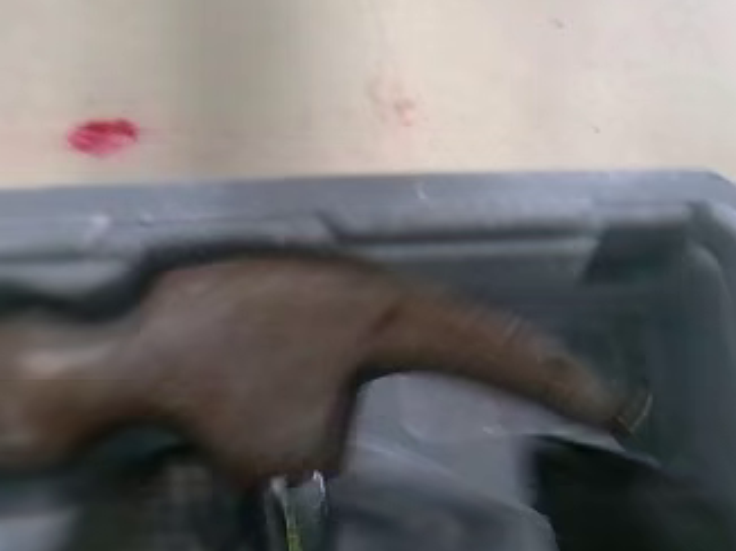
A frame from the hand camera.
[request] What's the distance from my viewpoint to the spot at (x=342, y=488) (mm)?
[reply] 109 mm
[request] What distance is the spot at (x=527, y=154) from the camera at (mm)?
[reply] 141 mm
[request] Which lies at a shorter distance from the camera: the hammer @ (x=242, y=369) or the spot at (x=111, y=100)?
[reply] the hammer @ (x=242, y=369)
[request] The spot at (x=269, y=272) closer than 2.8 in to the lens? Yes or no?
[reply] no
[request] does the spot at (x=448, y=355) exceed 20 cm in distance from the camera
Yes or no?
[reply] no
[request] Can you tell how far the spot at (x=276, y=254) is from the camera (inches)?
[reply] 4.1 in
